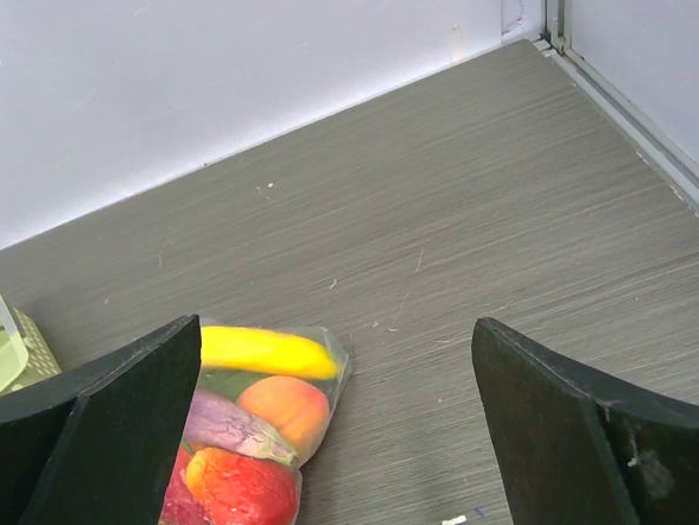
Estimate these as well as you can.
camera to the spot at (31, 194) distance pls 73.1 cm
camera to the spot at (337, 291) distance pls 47.9 cm
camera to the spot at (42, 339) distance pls 56.8 cm
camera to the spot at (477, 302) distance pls 42.0 cm
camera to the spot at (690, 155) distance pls 43.6 cm
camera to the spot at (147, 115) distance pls 67.3 cm
